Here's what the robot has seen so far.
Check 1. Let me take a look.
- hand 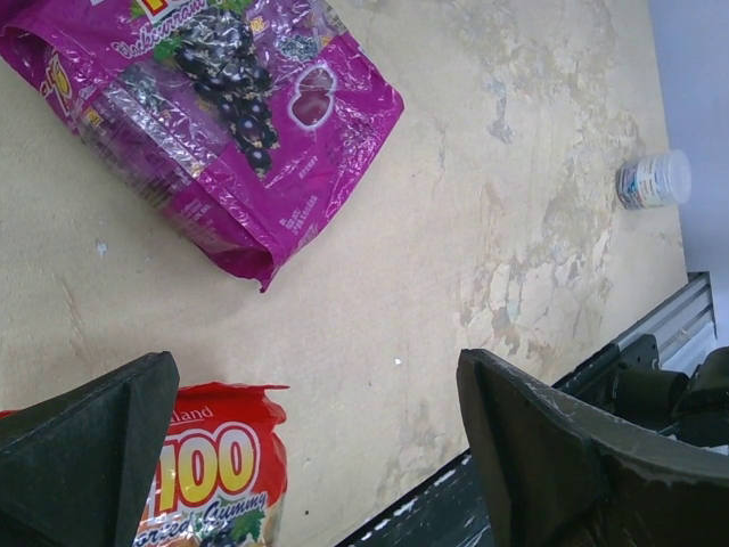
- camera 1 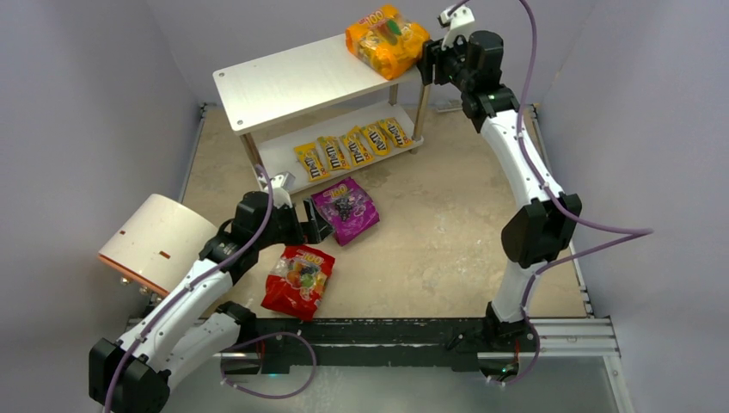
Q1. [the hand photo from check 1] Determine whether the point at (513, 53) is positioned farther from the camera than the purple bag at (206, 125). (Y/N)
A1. Y

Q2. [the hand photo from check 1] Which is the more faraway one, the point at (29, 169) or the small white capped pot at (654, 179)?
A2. The small white capped pot at (654, 179)

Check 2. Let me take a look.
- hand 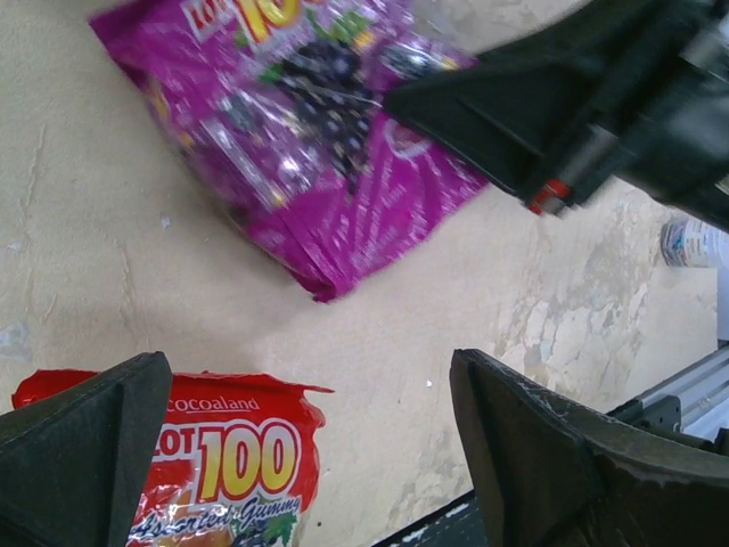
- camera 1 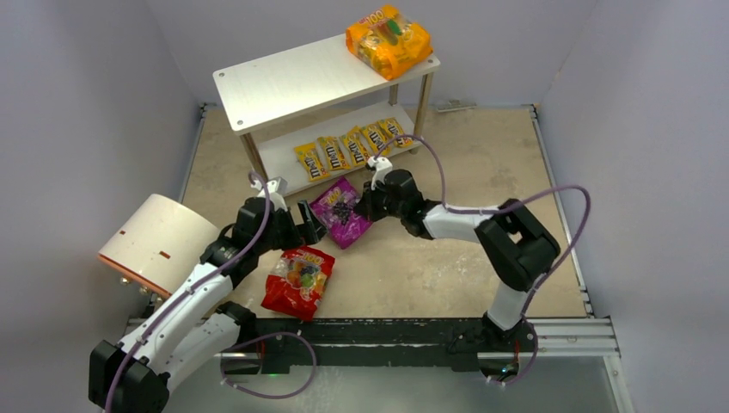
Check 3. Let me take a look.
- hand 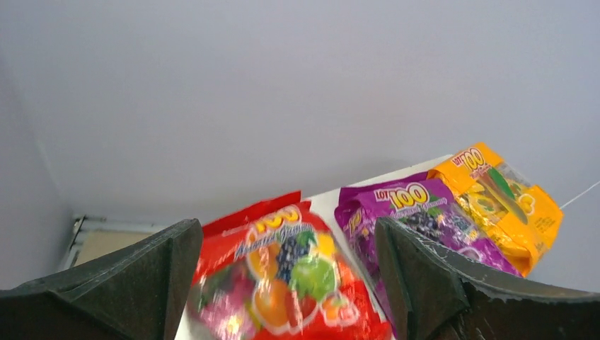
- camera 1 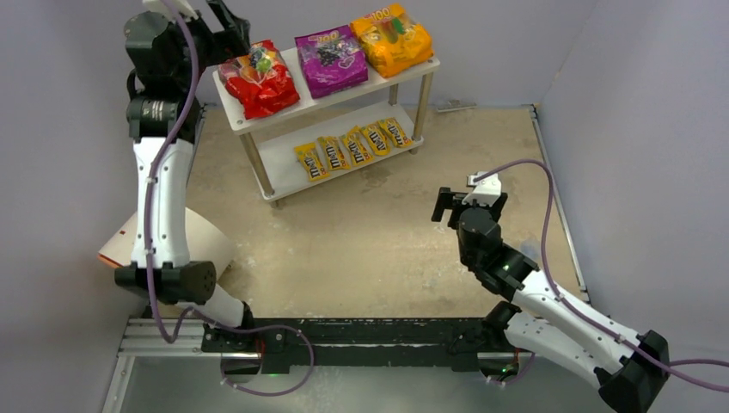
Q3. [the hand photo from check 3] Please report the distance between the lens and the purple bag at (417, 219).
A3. About 32.7 centimetres

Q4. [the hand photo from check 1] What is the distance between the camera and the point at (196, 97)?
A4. About 21.7 centimetres

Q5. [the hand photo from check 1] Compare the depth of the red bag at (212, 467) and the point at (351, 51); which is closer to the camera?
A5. The red bag at (212, 467)

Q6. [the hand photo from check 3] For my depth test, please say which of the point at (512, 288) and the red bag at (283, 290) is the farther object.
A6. The red bag at (283, 290)

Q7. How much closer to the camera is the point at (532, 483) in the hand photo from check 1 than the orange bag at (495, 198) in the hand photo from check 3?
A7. 27.9 centimetres

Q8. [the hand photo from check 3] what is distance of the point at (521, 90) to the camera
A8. About 52.1 centimetres

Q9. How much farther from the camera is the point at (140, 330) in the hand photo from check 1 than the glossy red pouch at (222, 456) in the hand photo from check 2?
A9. 7.1 centimetres

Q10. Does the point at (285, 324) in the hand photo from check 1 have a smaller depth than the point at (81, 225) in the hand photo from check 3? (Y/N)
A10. Y

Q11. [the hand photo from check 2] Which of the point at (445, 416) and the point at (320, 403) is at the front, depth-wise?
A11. The point at (320, 403)

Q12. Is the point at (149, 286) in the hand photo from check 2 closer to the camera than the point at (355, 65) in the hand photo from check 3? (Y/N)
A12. Y

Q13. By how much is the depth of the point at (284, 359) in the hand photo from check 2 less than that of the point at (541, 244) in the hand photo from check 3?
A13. 7.0 centimetres

